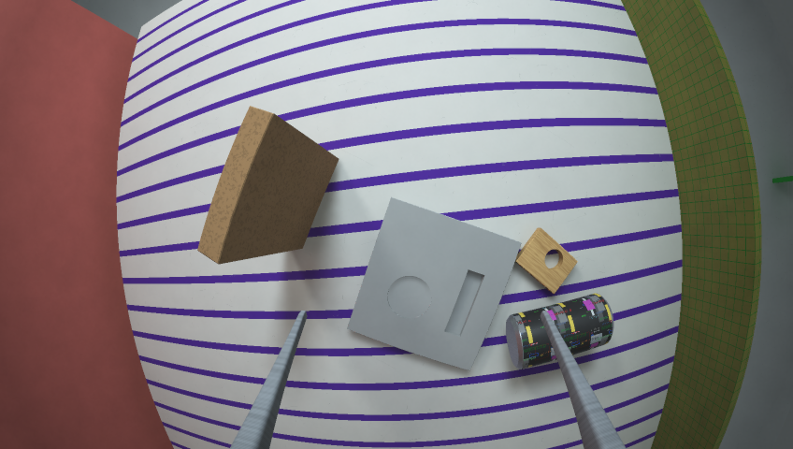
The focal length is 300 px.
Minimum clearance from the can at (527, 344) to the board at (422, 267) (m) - 0.016 m
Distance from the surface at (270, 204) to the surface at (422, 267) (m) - 0.181 m
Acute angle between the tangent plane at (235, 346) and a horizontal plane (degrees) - 0°
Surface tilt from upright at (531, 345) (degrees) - 79°
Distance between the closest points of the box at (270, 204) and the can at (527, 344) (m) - 0.262 m
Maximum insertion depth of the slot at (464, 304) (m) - 0.008 m
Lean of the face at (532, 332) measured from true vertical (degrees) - 55°
